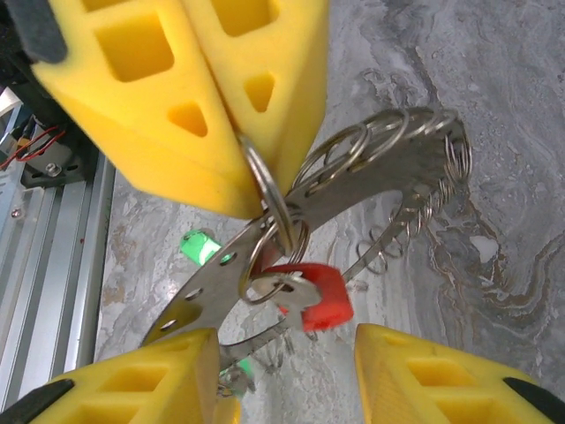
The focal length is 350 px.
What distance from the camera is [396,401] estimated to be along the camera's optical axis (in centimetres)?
6.2

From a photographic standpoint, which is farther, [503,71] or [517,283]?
[503,71]

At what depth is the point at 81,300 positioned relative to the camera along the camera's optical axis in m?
0.267

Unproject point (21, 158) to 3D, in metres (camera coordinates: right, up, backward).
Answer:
(-0.266, 0.055, -0.346)

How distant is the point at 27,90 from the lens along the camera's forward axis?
314 mm

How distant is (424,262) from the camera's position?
25.1 cm

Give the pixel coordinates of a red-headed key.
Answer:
(323, 299)

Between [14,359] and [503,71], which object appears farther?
[503,71]

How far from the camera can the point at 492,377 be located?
63mm

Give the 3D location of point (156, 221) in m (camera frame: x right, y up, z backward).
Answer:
(-0.110, -0.008, -0.298)

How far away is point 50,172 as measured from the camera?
0.327 m

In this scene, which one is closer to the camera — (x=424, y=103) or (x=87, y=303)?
(x=87, y=303)

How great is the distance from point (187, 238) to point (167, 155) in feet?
0.771

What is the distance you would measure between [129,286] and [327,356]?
159 millimetres

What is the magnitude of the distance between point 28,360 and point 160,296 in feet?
0.332

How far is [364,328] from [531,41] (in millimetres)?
431

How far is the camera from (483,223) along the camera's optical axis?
0.262m

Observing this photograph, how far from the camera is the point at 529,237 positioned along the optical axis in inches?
9.91
